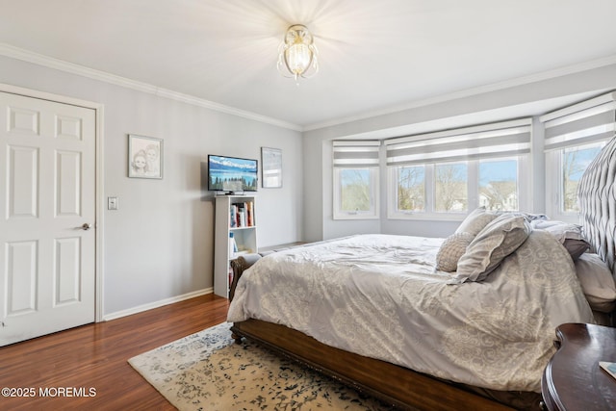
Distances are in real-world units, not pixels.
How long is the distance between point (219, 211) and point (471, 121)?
3.38m

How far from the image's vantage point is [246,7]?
1874mm

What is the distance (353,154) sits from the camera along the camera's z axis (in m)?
4.70

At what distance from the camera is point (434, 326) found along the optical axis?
54.5 inches

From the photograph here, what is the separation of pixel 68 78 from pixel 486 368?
3.83 metres

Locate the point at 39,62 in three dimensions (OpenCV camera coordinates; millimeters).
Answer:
(-2344, -1254, 2508)

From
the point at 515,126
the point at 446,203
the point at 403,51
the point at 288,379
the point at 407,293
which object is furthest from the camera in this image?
the point at 446,203

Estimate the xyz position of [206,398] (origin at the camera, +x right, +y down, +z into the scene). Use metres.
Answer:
(-0.60, 1.15, 1.71)

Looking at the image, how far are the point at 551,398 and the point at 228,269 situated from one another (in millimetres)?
3262

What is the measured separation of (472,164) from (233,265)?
3.41 m

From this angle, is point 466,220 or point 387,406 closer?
point 387,406

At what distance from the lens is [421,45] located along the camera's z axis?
2352mm

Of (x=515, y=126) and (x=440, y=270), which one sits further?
(x=515, y=126)

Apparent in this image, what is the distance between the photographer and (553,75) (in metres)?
2.79

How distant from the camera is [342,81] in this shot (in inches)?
120

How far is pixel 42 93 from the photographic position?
2.52 m

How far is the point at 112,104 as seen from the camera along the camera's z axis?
292cm

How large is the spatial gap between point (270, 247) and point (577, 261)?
3600 mm

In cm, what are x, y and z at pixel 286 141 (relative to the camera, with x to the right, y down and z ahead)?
(-36, -104, 471)

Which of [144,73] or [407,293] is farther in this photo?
[144,73]

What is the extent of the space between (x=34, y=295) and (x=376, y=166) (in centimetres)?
435

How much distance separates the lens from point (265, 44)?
91.8 inches

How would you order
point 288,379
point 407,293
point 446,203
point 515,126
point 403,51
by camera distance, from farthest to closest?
point 446,203 > point 515,126 > point 403,51 > point 288,379 > point 407,293
